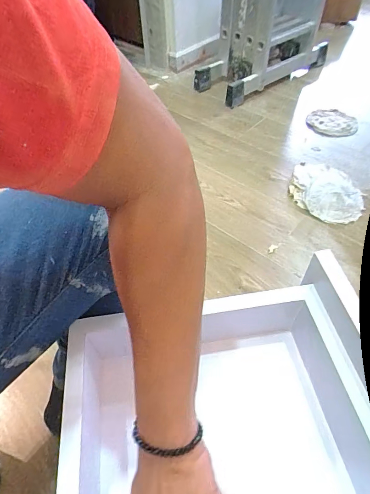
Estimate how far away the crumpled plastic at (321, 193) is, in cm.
98.2
